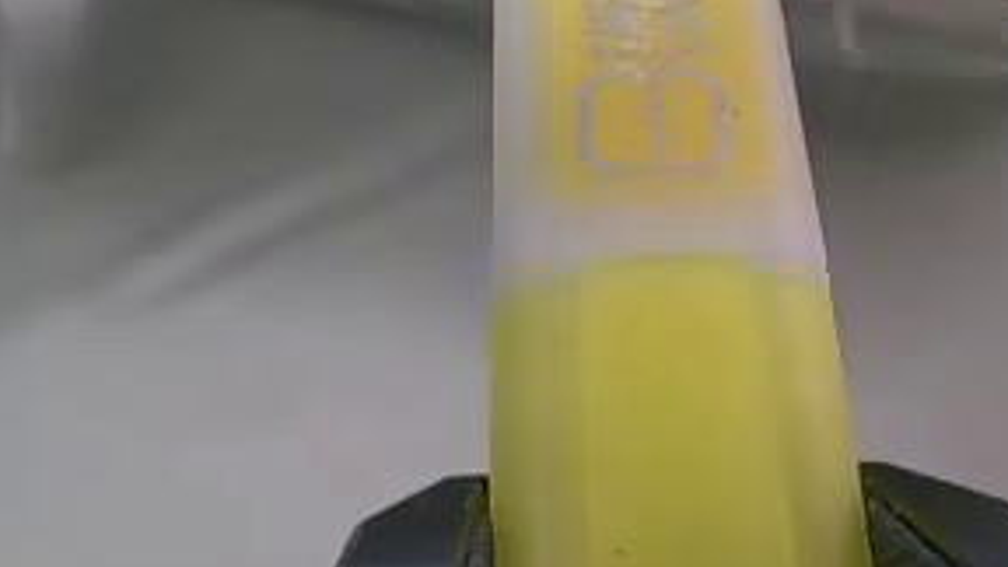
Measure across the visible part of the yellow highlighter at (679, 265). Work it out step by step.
Actual span ≈ 2.4 cm
Opposite edges: (497, 272), (825, 260)
Span in pixels = √((825 - 497)² + (272 - 260)²) = 328 px
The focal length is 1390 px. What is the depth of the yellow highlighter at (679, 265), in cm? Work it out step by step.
Depth = focal length × actual span / span in pixels = 1390 × 2.4 / 328 = 10.2 cm
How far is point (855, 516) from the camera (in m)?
0.089
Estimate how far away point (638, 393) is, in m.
0.093
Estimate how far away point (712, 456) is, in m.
0.090
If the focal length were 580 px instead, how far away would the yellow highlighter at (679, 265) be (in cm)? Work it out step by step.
Depth = focal length × actual span / span in pixels = 580 × 2.4 / 328 = 4.2 cm
